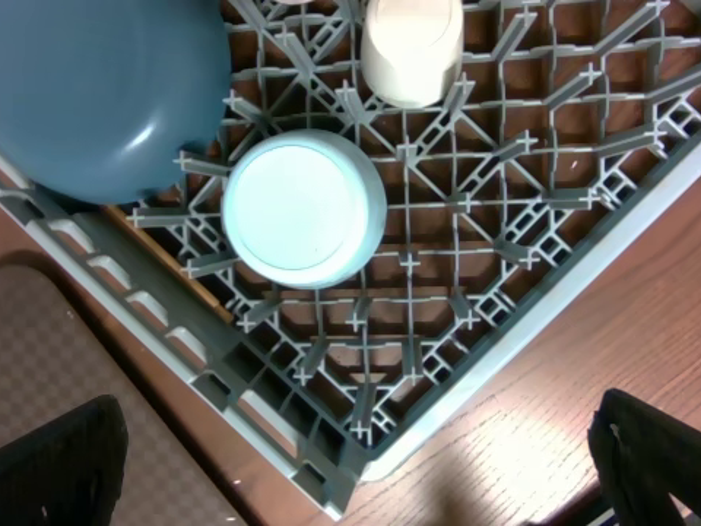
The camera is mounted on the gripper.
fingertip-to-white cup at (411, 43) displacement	right by 35 mm, then up by 72 mm, then forward by 240 mm
